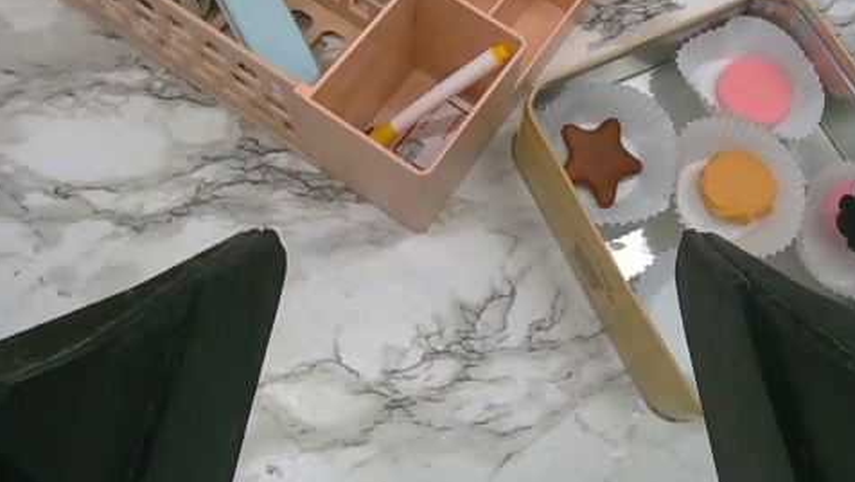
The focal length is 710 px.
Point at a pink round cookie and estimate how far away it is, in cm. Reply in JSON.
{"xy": [757, 89], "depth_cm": 42.1}
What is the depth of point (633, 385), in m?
0.359
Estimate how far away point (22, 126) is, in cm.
37.0
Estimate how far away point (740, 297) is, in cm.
10.9
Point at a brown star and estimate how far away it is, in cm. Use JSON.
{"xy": [597, 164], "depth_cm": 38.7}
